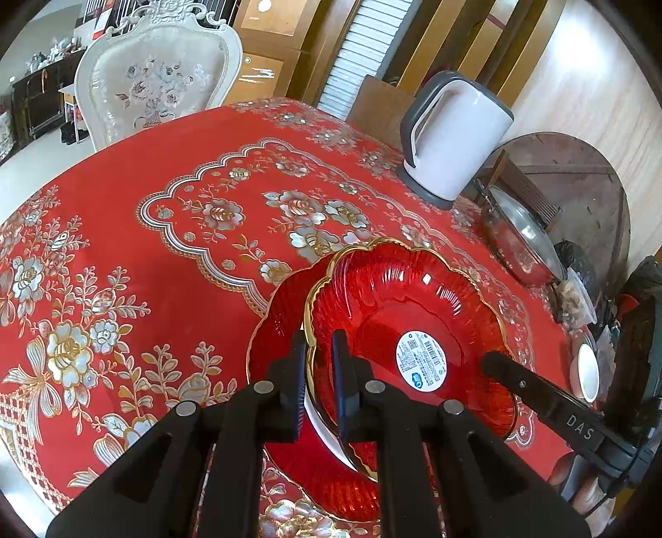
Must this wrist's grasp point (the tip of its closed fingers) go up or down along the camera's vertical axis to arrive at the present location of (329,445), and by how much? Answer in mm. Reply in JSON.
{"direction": "down", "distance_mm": 41}

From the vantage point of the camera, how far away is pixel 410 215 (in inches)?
14.81

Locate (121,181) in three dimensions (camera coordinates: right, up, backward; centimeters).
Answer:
(-23.6, 10.8, -22.5)

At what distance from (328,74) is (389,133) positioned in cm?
36.8

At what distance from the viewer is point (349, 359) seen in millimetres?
96

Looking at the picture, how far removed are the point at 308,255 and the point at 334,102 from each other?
976 mm

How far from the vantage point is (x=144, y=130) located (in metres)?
0.30

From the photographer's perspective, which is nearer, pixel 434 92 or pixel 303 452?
pixel 303 452

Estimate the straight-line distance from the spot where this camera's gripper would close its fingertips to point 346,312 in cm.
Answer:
2.7

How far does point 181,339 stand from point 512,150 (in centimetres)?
123.5

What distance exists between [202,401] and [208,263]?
0.12 meters

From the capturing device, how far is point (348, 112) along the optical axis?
0.93 metres

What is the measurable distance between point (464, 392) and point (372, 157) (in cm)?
46.5

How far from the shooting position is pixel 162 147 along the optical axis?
0.942 feet

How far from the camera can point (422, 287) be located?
0.18 meters

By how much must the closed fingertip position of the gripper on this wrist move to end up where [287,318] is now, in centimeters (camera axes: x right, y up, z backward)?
(-1.8, 0.8, -1.4)

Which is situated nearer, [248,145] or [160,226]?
[160,226]

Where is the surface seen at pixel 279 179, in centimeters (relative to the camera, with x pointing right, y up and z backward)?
(-5.1, 12.0, -31.6)

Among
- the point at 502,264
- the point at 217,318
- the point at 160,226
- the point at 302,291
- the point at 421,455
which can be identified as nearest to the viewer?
the point at 421,455

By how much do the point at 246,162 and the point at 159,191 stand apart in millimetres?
127

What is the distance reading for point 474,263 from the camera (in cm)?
36.9

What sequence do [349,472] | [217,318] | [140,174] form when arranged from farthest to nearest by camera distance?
1. [140,174]
2. [217,318]
3. [349,472]

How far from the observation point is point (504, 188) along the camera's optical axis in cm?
77.0

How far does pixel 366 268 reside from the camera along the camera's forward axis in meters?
0.16

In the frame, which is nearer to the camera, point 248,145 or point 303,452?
point 303,452

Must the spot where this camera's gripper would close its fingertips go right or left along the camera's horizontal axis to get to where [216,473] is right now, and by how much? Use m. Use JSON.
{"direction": "left", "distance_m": 0.024}

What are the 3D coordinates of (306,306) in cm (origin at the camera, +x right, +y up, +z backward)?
(-0.6, -1.6, -12.1)
